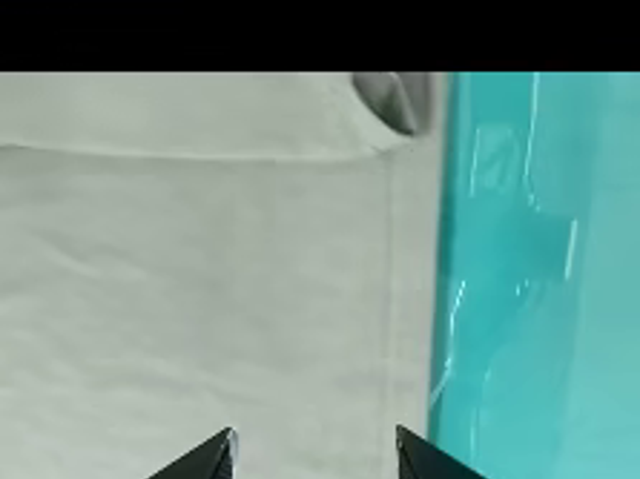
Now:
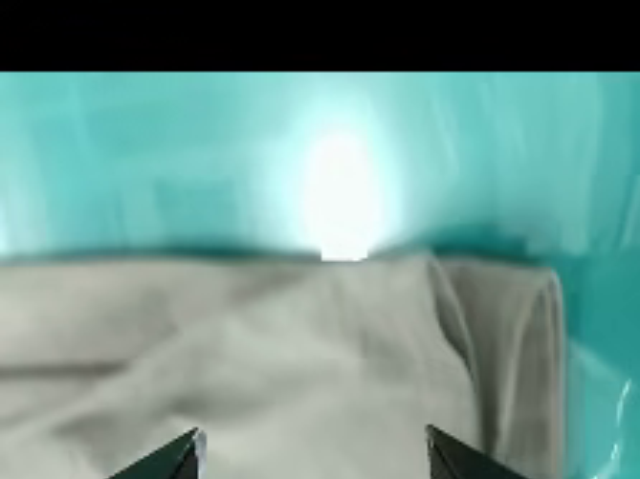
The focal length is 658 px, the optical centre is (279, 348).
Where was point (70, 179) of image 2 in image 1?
out of view
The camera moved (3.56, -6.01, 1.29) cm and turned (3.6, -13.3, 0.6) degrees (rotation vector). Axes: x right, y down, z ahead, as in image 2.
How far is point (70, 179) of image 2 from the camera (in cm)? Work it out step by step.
Match in image 1: out of view, so can't triangulate
Estimated depth: about 27.3 cm
